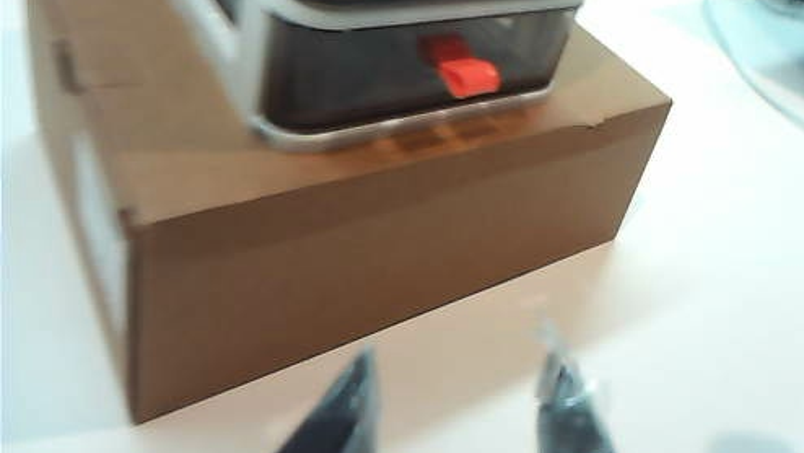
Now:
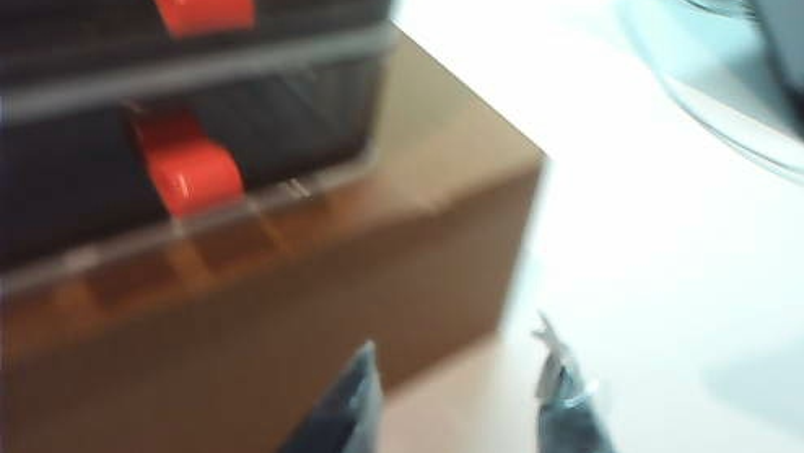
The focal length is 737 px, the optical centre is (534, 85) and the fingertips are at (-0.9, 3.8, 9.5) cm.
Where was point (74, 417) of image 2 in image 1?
[378, 221]
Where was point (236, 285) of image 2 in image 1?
[478, 150]
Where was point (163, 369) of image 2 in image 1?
[429, 200]
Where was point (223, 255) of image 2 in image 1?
[469, 132]
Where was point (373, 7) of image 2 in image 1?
out of view
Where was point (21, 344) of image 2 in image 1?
[353, 167]
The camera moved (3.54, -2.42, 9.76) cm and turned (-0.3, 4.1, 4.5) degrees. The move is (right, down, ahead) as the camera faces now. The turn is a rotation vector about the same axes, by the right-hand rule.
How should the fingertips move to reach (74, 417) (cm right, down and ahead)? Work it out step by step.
Same point in image 1: (378, 221)
Lens distortion: small
With the camera's turn undone = (378, 221) rotated by (0.3, -4.1, -4.5) degrees = (333, 233)
Disparity in x = 333 - 74 = 259 px
Pixels from centre = 333 - 534 = -201 px
Depth = (focal length * move right - pixels from centre * move ahead) / disparity = (737 * 3.54 - (-201) * 9.76) / 259 = (2608.98 - (-1961.76)) / 259 = 4570.74 / 259 = 17.6 cm
Right of the camera = (x - centre x) * depth / focal length = (74 - 534) * 17.6 / 737 = -11.0 cm
Down from the camera = (y - centre y) * depth / focal length = (417 - 85) * 17.6 / 737 = 7.9 cm
Offset = (right, down, depth) - fingertips = (-11.0, 7.9, 17.6) - (-0.9, 3.8, 9.5) = (-10.1, 4.1, 8.1) cm
Between the fingers? no
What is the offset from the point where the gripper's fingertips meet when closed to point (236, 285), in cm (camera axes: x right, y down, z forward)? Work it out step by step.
Same point in image 1: (478, 150)
Lens distortion: small
With the camera's turn undone = (478, 150) rotated by (0.3, -4.1, -4.5) degrees = (430, 153)
Disparity in x = 430 - 236 = 194 px
Pixels from centre = 430 - 534 = -104 px
Depth = (focal length * move right - pixels from centre * move ahead) / disparity = (737 * 3.54 - (-104) * 9.76) / 194 = (2608.98 - (-1015.04)) / 194 = 3624.02 / 194 = 18.7 cm
Right of the camera = (x - centre x) * depth / focal length = (236 - 534) * 18.7 / 737 = -7.6 cm
Down from the camera = (y - centre y) * depth / focal length = (285 - 85) * 18.7 / 737 = 5.1 cm
Offset = (right, down, depth) - fingertips = (-7.6, 5.1, 18.7) - (-0.9, 3.8, 9.5) = (-6.7, 1.3, 9.2) cm
Between the fingers? no
